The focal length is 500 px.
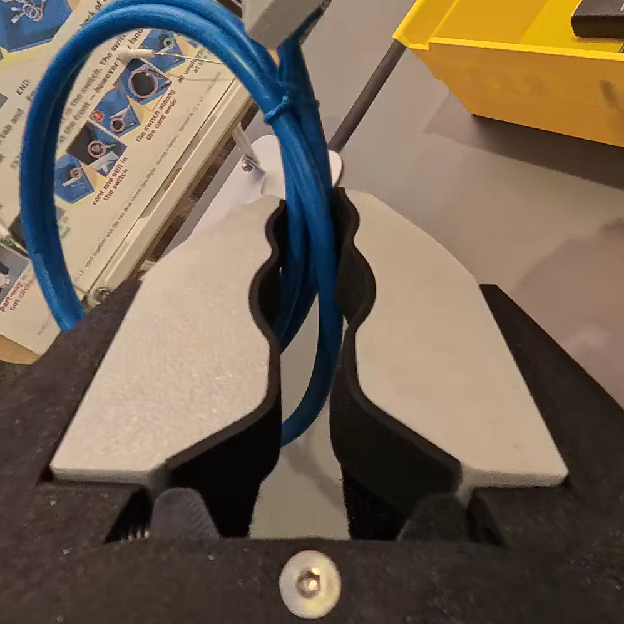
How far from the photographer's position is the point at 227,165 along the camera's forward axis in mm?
592

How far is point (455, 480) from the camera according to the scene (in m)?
0.067

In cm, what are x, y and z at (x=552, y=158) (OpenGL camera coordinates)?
(16.8, 11.1, -33.6)

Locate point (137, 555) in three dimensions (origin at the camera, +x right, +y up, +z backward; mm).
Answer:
(-18, -23, -56)

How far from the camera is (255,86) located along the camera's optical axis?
10.7 cm

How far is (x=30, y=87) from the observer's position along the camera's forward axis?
12.56 inches

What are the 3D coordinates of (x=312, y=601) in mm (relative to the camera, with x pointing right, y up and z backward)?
(0, -28, -58)

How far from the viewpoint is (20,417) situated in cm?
7.3

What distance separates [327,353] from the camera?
129 millimetres

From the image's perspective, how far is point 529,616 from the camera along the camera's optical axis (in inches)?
2.08

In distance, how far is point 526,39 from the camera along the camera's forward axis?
37.8cm

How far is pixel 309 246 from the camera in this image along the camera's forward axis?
12.1 centimetres
